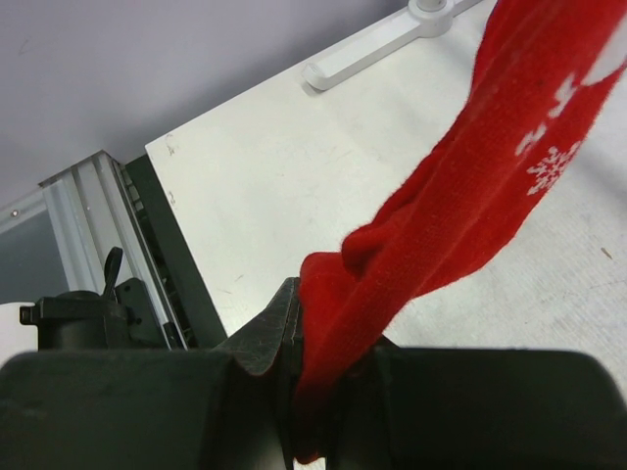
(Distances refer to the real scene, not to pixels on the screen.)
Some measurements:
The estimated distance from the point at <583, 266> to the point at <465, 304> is 11.4 centimetres.
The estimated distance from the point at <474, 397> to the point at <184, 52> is 49.2 centimetres.
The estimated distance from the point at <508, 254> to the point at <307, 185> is 21.7 centimetres.
